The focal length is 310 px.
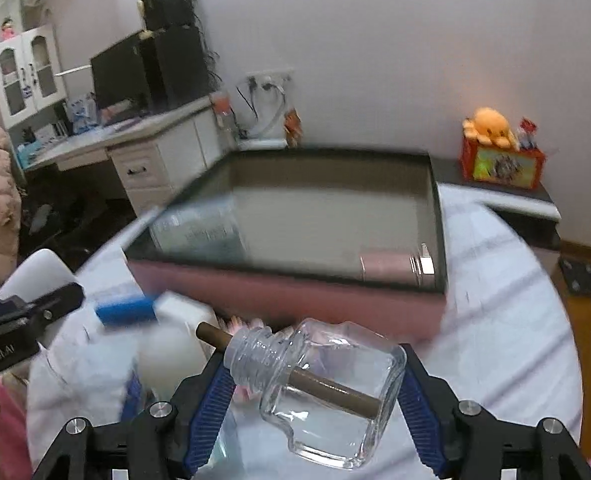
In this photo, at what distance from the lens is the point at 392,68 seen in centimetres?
108.5

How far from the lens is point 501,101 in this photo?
0.976m

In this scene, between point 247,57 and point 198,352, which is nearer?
point 198,352

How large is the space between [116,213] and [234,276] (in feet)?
7.837

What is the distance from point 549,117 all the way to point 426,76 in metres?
0.576

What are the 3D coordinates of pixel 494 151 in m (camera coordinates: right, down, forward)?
(0.717, -0.346, 0.928)

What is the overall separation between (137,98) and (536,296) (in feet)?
6.099

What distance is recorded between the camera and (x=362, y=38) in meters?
1.047

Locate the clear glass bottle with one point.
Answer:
(335, 391)

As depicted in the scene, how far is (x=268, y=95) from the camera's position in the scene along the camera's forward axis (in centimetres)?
132.5

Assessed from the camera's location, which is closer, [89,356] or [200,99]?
[89,356]

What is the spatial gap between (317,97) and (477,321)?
50.26 inches

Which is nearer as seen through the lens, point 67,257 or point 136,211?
point 136,211

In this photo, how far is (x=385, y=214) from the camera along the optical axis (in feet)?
1.114

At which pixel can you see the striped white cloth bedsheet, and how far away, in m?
(492, 329), 0.199 m

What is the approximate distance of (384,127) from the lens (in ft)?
4.106

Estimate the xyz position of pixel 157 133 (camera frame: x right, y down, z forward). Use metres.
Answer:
(-0.523, -0.412, 1.038)

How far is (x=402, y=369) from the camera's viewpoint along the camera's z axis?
9.7cm

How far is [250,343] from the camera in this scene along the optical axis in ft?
0.351
